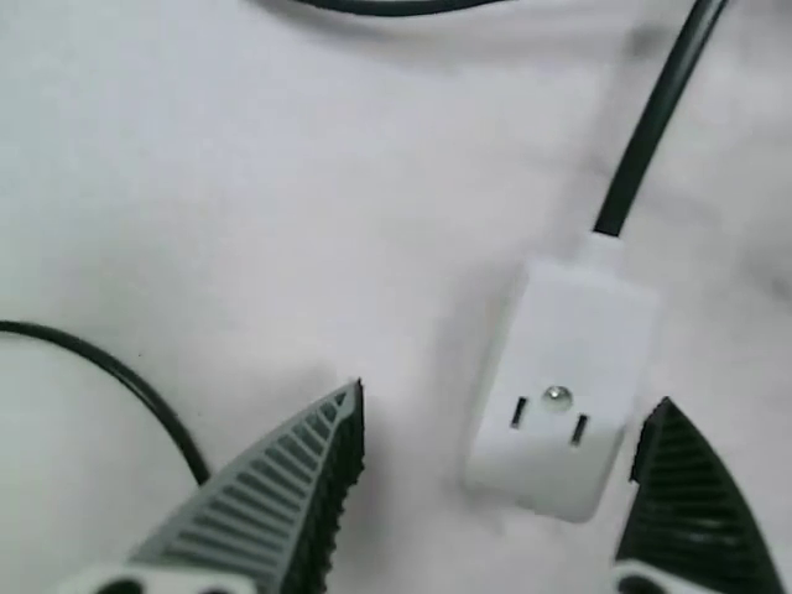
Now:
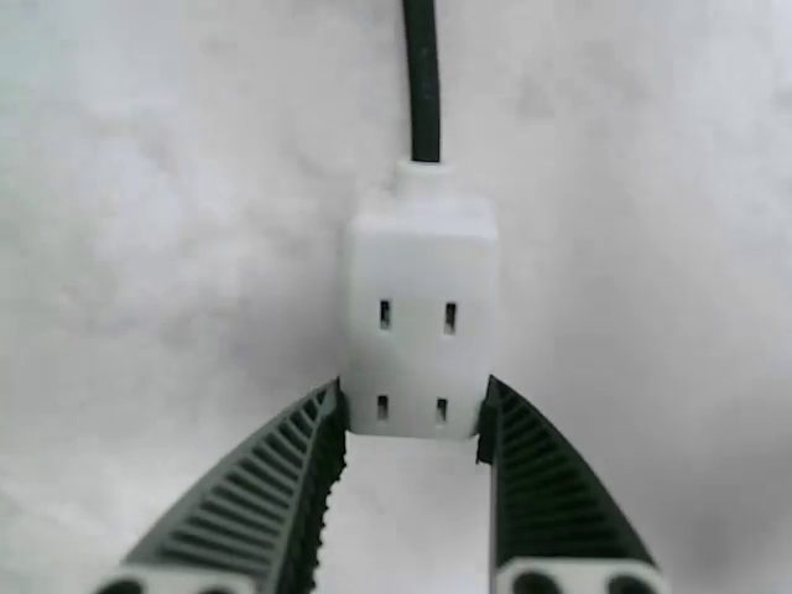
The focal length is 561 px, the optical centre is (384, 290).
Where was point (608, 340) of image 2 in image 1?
out of view
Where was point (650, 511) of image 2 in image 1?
out of view
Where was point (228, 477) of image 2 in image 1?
on the gripper
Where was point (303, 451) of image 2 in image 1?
on the gripper
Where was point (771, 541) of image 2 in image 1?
out of view
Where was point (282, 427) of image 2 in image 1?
on the gripper
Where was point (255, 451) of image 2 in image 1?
on the gripper
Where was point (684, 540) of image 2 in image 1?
out of view
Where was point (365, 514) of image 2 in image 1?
out of view
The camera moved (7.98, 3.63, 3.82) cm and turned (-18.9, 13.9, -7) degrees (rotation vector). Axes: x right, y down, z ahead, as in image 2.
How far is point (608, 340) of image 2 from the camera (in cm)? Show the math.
In image 1: out of view, so can't triangulate
Depth ≈ 12.5 cm
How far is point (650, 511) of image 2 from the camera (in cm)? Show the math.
In image 1: out of view, so can't triangulate
Depth ≈ 15.9 cm
